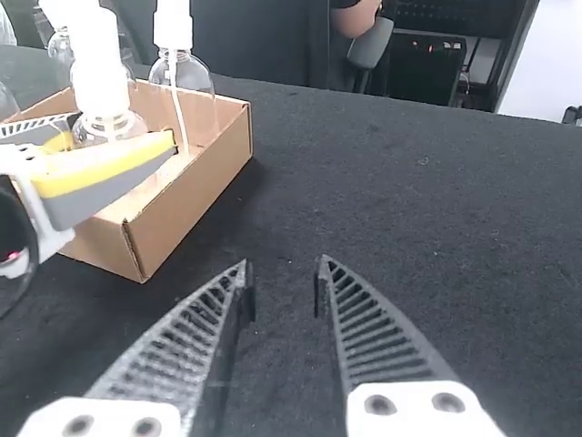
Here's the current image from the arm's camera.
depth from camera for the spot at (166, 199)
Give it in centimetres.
approx. 23.8cm
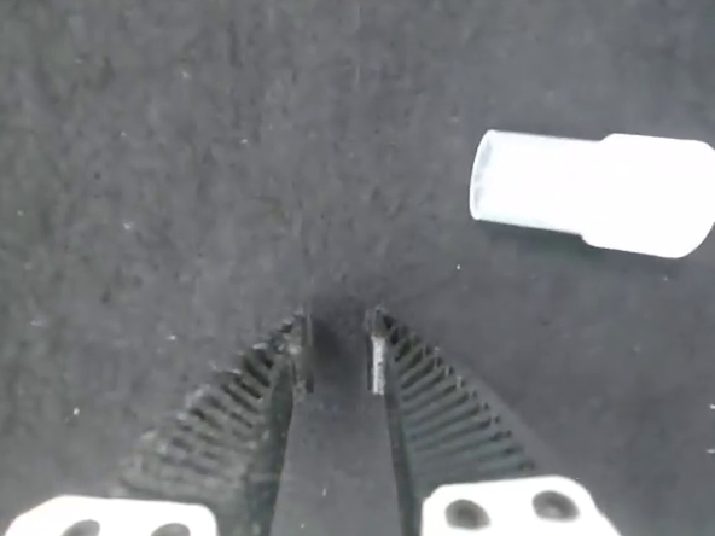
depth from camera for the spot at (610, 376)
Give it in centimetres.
approx. 12.9cm
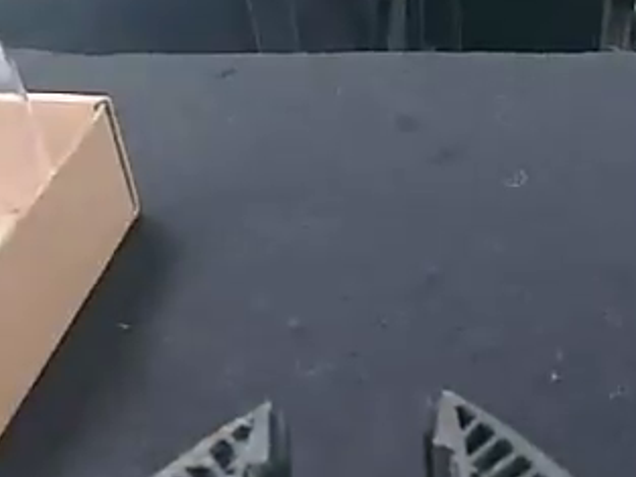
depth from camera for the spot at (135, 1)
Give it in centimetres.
approx. 66.3cm
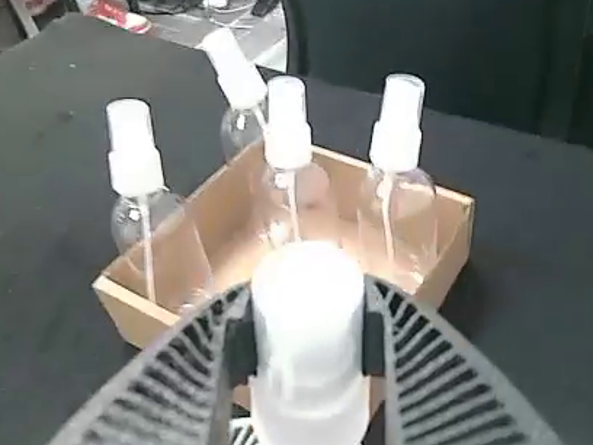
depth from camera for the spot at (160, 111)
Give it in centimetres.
approx. 53.3cm
